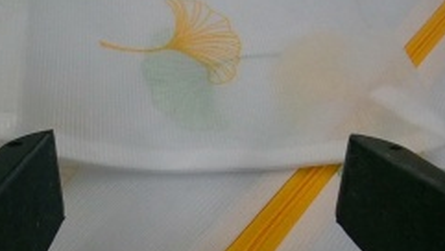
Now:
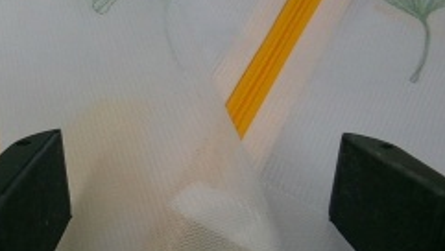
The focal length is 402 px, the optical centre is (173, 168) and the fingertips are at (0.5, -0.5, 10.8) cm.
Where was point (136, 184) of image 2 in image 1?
[341, 82]
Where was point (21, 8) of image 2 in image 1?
out of view
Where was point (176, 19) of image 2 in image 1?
out of view
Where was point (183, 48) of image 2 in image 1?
[371, 14]
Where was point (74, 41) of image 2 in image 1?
out of view
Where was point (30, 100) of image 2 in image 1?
[262, 24]
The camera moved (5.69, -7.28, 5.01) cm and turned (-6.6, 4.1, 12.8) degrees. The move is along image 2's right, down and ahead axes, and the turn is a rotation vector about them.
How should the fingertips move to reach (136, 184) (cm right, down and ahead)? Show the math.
Match in image 1: (341, 82)
Lens distortion: small
With the camera's turn undone = (341, 82) rotated by (6.6, -4.1, -12.8) degrees = (285, 3)
Shift in y = 3 - 184 = -181 px
Pixels from centre = 3 - 168 = -165 px
Depth = (focal length * move down - pixels from centre * move ahead) / shift = (402 * (-7.28) - (-165) * 5.01) / (-181) = (-2926.56 - (-826.65)) / (-181) = -2099.91 / (-181) = 11.6 cm
Right of the camera = (x - centre x) * depth / focal length = (136 - 173) * 11.6 / 402 = -1.1 cm
Down from the camera = (y - centre y) * depth / focal length = (184 - 168) * 11.6 / 402 = 0.5 cm
From the fingertips = (right, down, depth) - fingertips = (-1.1, 0.5, 11.6) - (0.5, -0.5, 10.8) = (-1.6, 1.0, 0.8) cm
Between the fingers? maybe
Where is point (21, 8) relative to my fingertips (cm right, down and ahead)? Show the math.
Match in image 1: out of view, so can't triangulate
Depth by eye: about 14.5 cm
Right of the camera = (x - centre x) * depth / focal length = (21 - 173) * 14.5 / 402 = -5.5 cm
Down from the camera = (y - centre y) * depth / focal length = (8 - 168) * 14.5 / 402 = -5.8 cm
From the fingertips = (right, down, depth) - fingertips = (-5.5, -5.8, 14.5) - (0.5, -0.5, 10.8) = (-6.0, -5.3, 3.7) cm
Between the fingers? no
